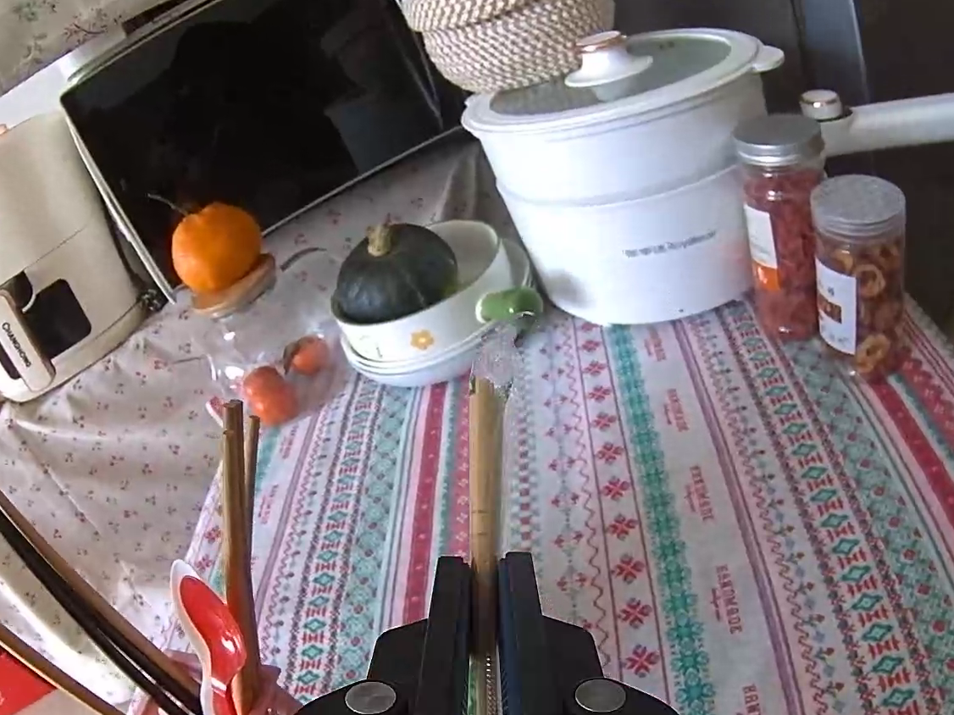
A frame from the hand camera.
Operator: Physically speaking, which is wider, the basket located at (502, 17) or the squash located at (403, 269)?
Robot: The basket
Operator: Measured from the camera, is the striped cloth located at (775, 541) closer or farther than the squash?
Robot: Closer
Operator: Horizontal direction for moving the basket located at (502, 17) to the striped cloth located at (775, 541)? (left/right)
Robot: Right
